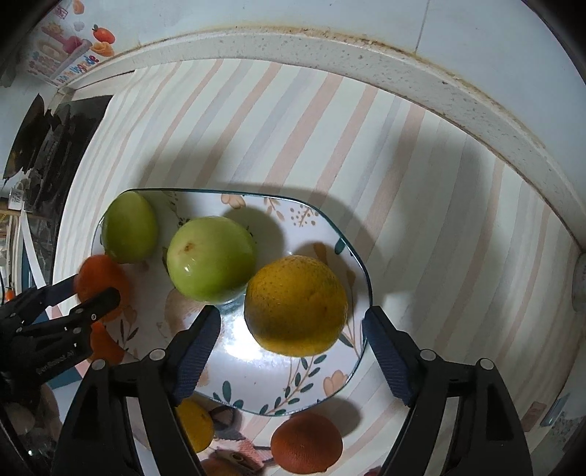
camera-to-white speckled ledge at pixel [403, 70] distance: 11.9 centimeters
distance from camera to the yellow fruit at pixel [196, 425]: 13.4 centimeters
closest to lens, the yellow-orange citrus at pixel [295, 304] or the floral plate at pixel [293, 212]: the yellow-orange citrus
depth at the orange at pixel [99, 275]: 14.1 centimeters
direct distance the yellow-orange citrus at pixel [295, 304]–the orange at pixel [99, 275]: 17.1 centimeters
